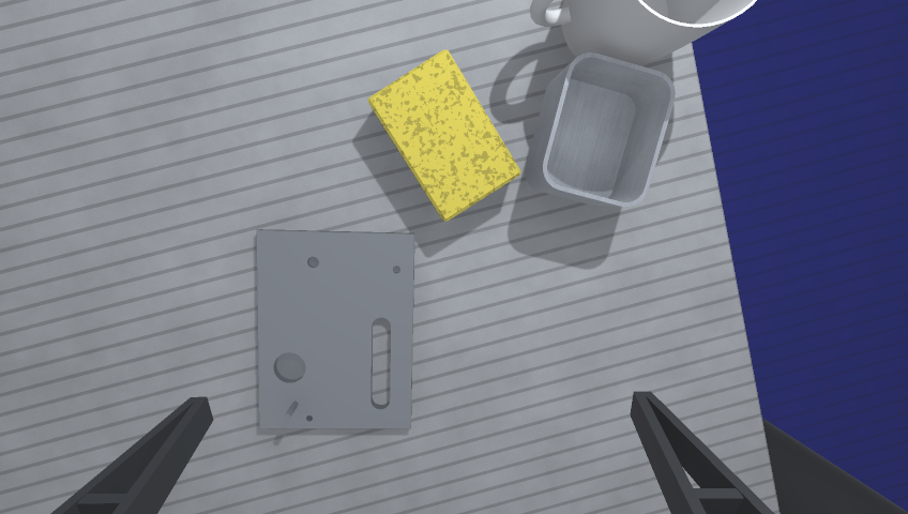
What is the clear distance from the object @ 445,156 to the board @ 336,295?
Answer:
roughly 2.2 cm
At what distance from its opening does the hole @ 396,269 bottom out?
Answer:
roughly 0.3 cm
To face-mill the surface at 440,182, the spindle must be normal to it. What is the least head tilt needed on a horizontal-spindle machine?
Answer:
roughly 90°
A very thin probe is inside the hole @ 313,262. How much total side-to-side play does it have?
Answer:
roughly 0.8 cm
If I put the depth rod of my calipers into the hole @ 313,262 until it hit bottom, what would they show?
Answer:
roughly 0.5 cm
